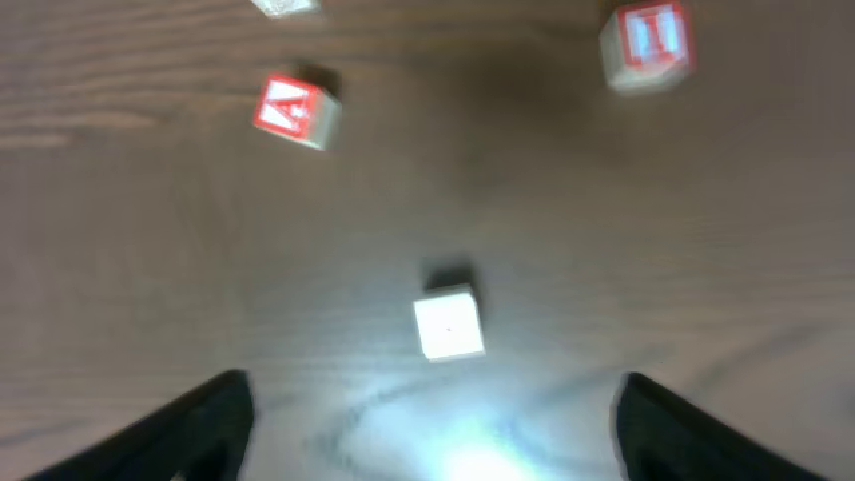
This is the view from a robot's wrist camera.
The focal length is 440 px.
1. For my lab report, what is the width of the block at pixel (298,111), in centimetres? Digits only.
3.1
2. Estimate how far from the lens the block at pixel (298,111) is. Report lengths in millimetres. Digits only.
230
